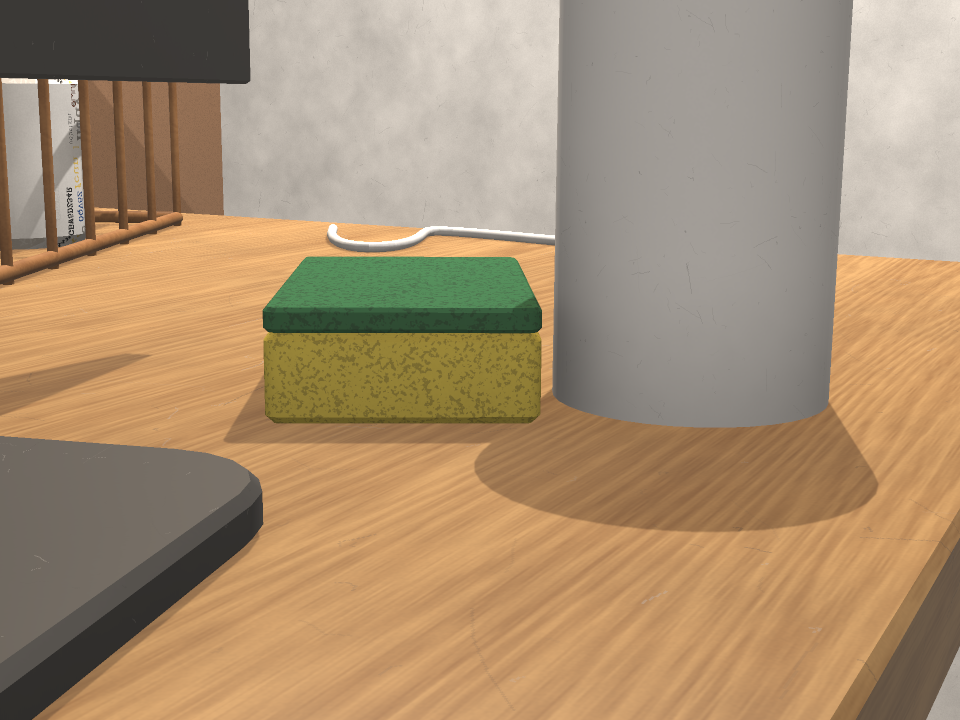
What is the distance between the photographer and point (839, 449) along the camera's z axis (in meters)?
0.293

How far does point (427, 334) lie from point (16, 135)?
0.404 meters

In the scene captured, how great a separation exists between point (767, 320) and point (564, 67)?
0.259ft

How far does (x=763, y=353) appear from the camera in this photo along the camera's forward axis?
310mm

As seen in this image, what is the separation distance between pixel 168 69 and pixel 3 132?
0.193 m

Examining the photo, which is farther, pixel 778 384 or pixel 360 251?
pixel 360 251

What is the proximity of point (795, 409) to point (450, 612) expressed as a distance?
0.146 metres

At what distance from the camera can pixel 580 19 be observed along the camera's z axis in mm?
312

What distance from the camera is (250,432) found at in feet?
0.996

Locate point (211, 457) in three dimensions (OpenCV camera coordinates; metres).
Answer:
(-0.050, 0.018, 0.246)

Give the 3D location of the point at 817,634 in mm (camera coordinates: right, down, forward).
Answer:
(49, 40, 192)

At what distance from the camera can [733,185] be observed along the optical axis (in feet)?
0.984

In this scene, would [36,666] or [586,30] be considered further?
[586,30]

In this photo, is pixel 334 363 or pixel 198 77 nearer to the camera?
pixel 334 363

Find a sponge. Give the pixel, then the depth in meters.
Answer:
[403, 342], 0.307 meters

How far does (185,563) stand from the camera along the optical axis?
200 mm

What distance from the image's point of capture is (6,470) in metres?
0.236

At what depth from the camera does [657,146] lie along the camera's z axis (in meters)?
0.301
